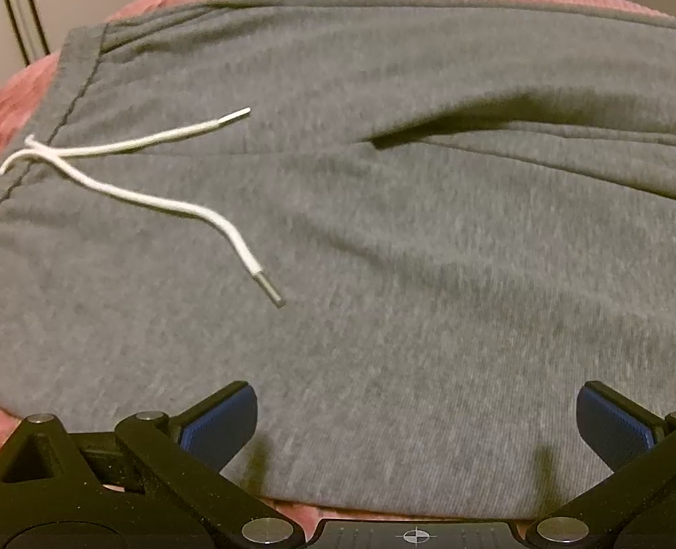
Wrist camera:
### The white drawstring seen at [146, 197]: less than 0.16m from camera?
no

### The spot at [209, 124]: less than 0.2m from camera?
no

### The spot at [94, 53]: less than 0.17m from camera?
no

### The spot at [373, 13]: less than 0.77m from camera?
yes

